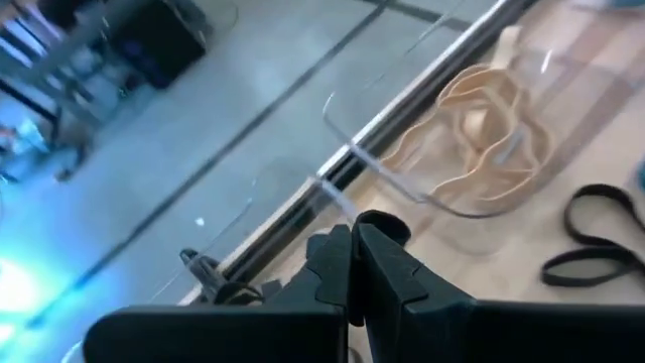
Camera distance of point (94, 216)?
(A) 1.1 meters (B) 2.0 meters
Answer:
(B) 2.0 meters
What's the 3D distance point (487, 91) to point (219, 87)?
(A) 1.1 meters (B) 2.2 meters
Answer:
(B) 2.2 meters
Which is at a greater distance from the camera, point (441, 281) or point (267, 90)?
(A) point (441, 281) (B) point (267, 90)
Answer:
(B) point (267, 90)
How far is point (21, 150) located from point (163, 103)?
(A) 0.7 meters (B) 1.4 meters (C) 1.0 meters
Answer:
(B) 1.4 meters
